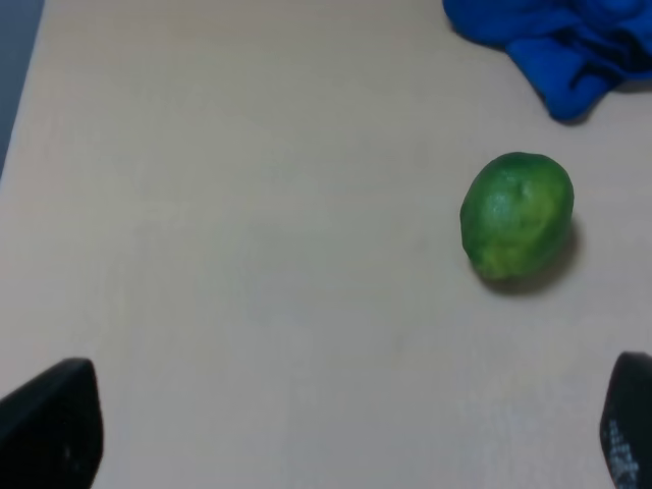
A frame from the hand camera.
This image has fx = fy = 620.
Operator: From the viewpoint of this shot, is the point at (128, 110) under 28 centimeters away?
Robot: No.
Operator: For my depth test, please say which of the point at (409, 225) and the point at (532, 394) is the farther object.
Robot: point at (409, 225)
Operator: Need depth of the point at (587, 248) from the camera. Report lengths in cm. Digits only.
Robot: 41.5
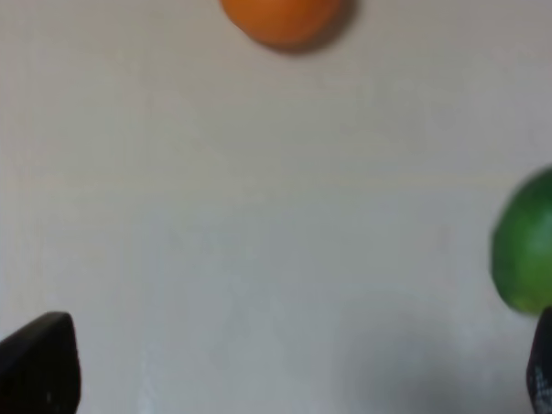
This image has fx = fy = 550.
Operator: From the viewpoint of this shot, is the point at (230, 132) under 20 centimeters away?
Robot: No.
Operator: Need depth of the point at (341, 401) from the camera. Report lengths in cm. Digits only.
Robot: 34.4
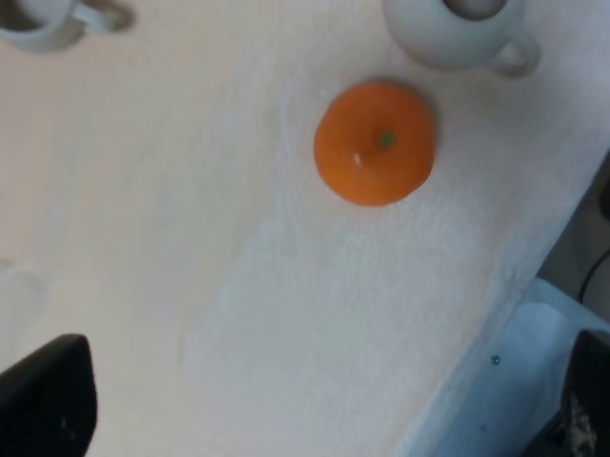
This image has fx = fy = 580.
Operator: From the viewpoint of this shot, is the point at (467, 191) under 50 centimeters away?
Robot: Yes.
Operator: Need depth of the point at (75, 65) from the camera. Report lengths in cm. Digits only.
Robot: 34.2
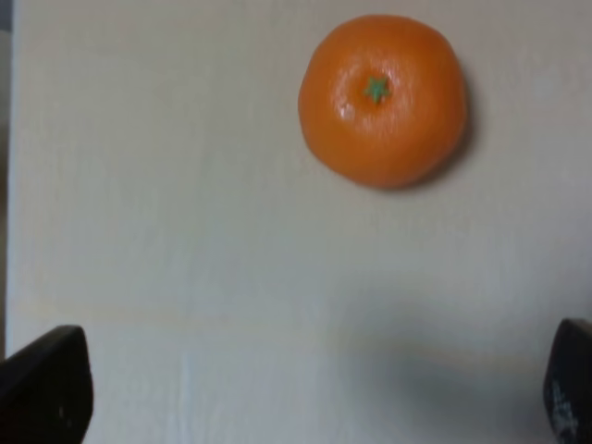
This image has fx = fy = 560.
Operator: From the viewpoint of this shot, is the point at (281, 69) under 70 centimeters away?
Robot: Yes.
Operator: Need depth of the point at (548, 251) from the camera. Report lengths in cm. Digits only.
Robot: 28.5
